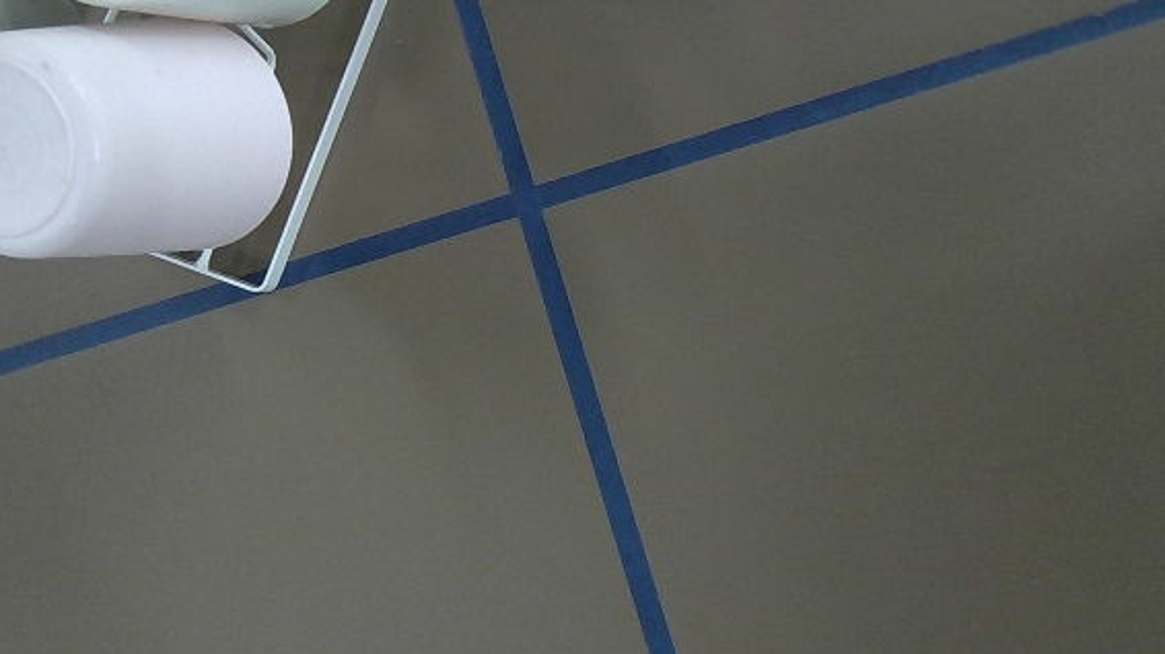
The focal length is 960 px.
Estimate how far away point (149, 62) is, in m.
0.262
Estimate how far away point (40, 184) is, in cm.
24.1
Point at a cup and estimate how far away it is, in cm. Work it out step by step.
Position in the image: (138, 134)
Opposite edges: (97, 26), (114, 254)
Apparent size = √((114 - 97)² + (254 - 26)²) = 229 px
Physical size ≈ 6.1 cm
Distance from the camera = focal length × physical size / apparent size = 960 × 6.1 / 229 = 25.6 cm
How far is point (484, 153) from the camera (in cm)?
39.1
